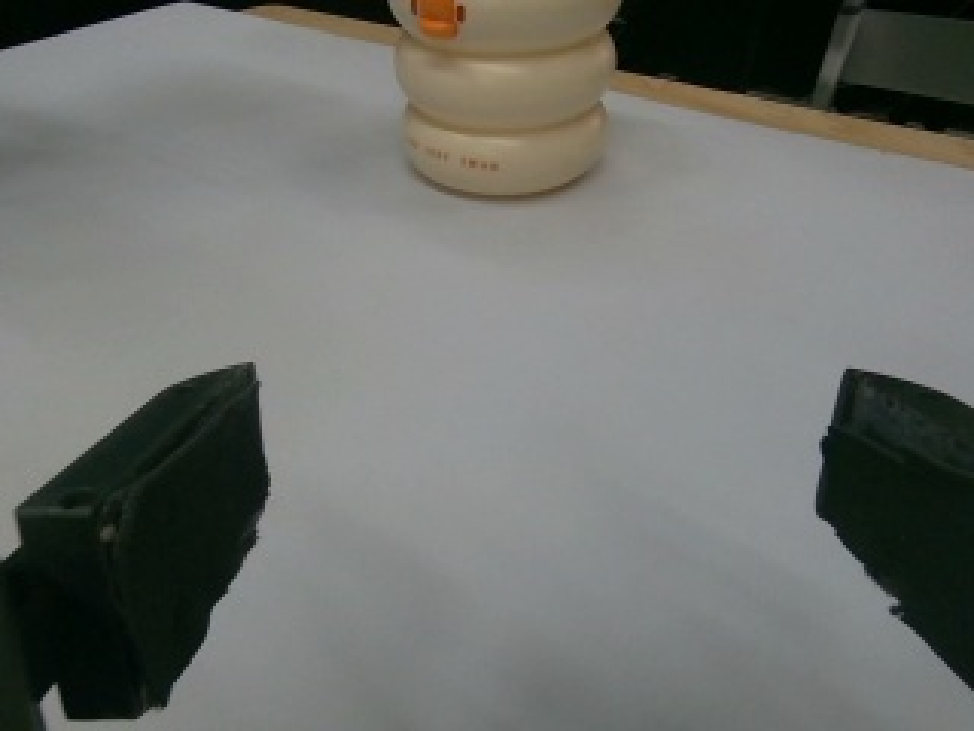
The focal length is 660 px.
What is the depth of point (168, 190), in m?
0.328
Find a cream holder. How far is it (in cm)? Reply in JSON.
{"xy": [509, 92], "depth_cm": 27.4}
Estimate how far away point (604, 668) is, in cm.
14.9
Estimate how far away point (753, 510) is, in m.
0.179
